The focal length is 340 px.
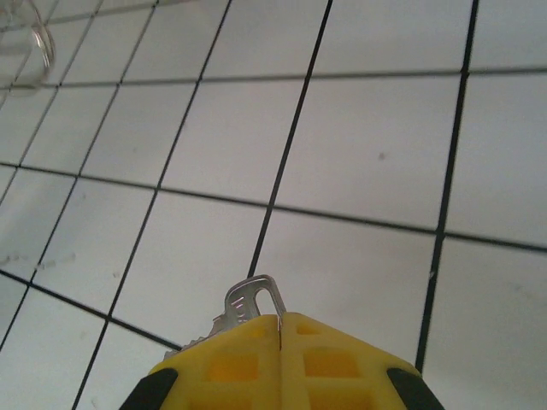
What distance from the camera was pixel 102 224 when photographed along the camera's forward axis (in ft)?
0.90

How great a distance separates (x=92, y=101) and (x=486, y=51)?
339 millimetres

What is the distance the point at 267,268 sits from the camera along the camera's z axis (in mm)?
205

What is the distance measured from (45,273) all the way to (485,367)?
313mm

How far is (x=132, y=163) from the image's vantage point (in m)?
0.28

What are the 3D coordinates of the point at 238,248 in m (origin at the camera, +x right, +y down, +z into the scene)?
(-0.023, 0.025, 0.217)

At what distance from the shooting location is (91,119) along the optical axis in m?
0.33

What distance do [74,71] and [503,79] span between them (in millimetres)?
404

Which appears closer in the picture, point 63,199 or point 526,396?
point 526,396

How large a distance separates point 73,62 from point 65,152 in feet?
0.41

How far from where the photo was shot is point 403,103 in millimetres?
207

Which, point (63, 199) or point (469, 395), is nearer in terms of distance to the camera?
point (469, 395)

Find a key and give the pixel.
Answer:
(249, 299)

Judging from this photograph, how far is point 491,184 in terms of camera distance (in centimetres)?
17.3

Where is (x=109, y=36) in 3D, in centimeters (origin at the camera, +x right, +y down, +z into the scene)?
(-18.0, -19.0, 36.9)

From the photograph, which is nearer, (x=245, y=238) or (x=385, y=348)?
(x=385, y=348)

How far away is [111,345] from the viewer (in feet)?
0.75

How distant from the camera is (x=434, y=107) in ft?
0.65
